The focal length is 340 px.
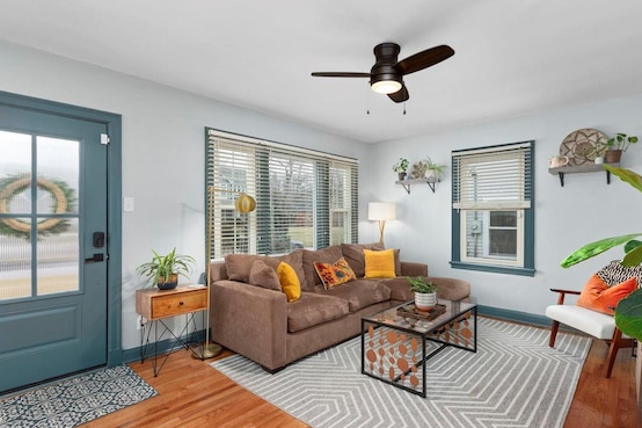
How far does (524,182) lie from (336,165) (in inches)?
100

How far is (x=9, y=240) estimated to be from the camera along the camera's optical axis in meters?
2.56

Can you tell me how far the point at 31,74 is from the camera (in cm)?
266

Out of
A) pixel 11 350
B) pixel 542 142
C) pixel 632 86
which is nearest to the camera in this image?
pixel 11 350

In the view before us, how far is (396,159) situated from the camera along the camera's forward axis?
17.8 ft

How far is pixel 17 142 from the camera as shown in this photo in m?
2.61

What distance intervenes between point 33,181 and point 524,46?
3841mm

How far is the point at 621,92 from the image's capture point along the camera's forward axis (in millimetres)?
3346

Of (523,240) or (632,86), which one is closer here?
(632,86)

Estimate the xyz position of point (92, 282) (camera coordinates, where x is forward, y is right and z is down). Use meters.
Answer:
(2.88, -1.92, 0.58)

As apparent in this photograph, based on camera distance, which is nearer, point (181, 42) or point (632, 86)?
point (181, 42)

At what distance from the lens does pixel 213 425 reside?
2082 millimetres

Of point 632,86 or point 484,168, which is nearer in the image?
point 632,86

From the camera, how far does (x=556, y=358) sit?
290 centimetres

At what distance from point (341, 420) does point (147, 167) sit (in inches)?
106

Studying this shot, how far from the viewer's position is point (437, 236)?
16.0ft

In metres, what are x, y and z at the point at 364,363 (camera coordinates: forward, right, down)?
(2.81, 0.38, 1.28)

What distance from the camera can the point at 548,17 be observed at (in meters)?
2.12

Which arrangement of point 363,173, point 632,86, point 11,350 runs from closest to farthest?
point 11,350 → point 632,86 → point 363,173

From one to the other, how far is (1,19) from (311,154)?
3.12m

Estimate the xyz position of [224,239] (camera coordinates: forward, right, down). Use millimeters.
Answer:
(3760, -1066, 289)

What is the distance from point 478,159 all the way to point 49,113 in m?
4.61

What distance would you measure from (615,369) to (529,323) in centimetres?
131
